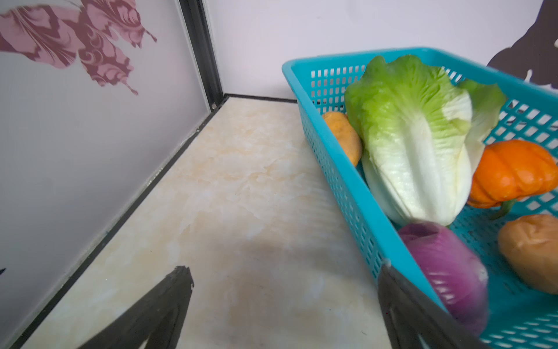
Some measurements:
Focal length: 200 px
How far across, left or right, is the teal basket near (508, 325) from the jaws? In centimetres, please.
17.3 to the right

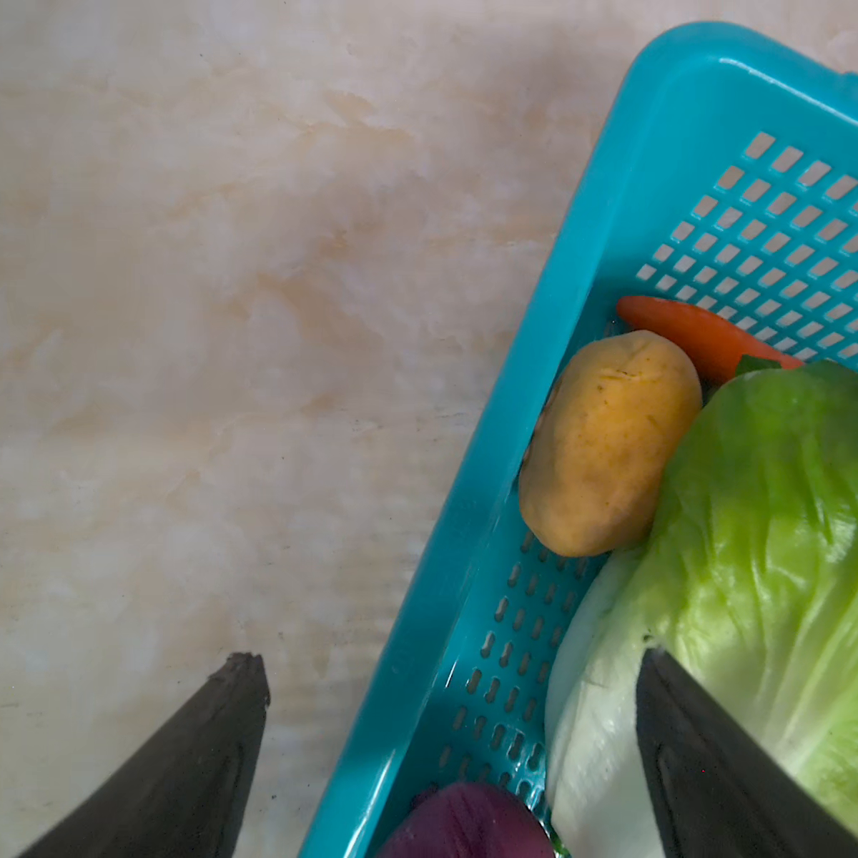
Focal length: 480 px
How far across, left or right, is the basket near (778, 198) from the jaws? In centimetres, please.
13.4 to the right

